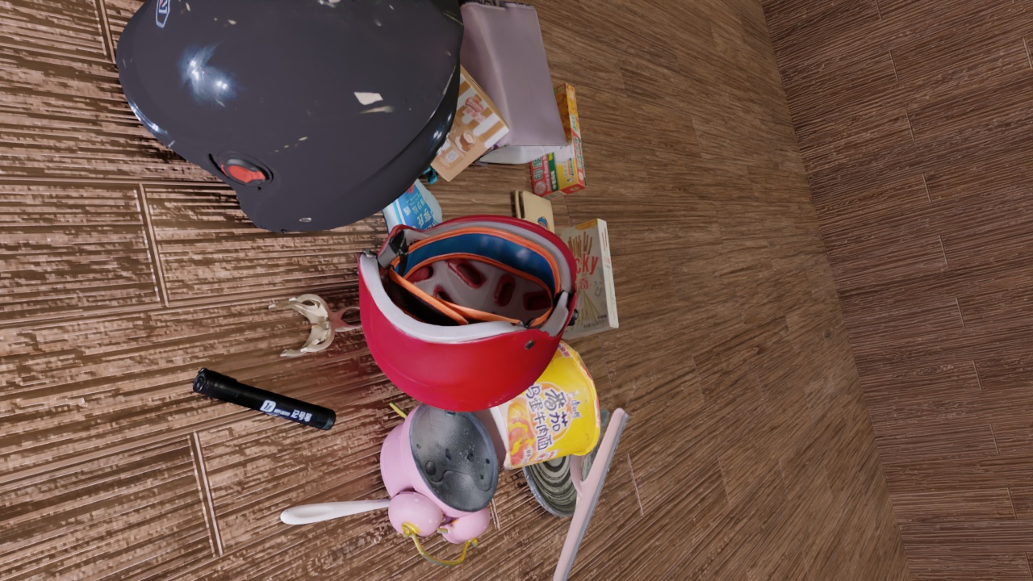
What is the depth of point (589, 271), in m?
1.024
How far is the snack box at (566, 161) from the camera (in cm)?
106.6
